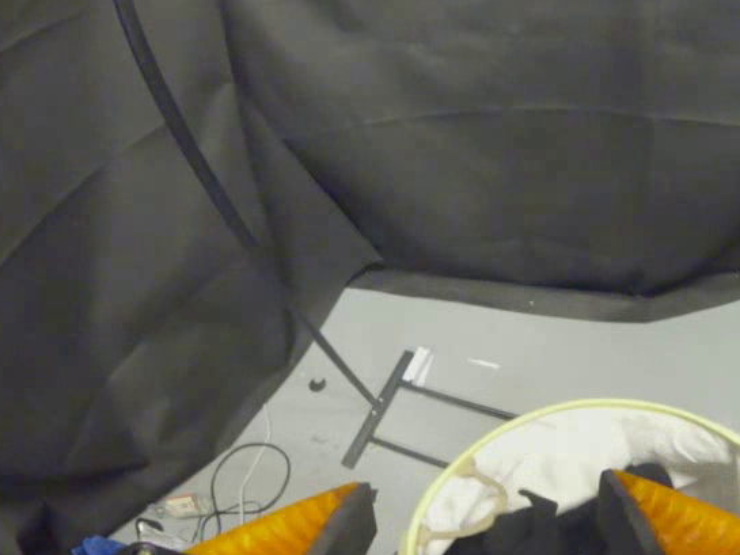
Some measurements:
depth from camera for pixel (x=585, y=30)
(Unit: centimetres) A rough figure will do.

56 cm

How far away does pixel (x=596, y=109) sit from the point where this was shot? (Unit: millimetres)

656 mm

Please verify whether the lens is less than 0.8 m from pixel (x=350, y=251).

No

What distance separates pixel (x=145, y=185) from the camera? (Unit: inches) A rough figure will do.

32 in

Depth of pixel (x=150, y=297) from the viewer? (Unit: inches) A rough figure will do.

35 in

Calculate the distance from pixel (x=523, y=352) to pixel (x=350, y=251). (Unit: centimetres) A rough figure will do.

60 cm

